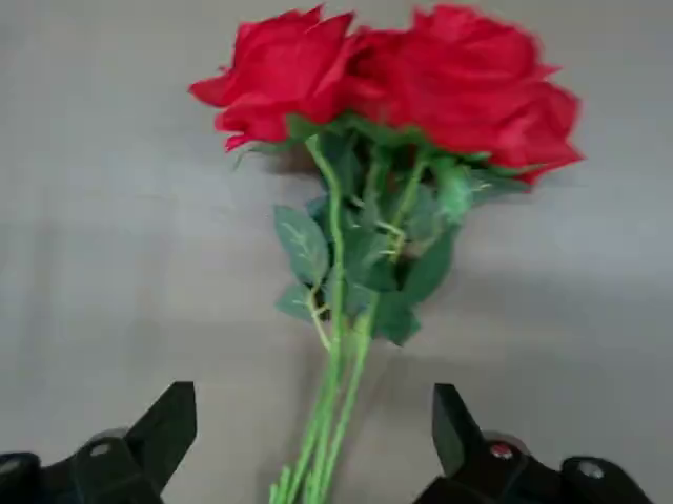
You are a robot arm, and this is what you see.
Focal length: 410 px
To reach the roses seen at (x=401, y=80), the hand has to go right.
To be level with the roses seen at (x=401, y=80), the gripper must still advance 3.9 cm.
In the end effector frame, the vertical misalignment between the approach axis and the roses seen at (x=401, y=80) is 12.5 cm up.
